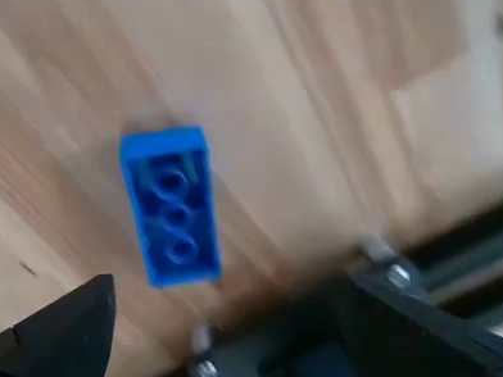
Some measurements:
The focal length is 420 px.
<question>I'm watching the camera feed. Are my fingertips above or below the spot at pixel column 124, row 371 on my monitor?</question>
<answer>Above.</answer>
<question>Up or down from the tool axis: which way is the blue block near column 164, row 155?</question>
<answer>Up.</answer>
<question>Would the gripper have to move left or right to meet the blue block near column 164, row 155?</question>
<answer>Left.</answer>
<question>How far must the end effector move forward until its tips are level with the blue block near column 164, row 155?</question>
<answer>0.059 m.</answer>
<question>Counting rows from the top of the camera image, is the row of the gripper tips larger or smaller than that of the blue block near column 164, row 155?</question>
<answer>Larger.</answer>
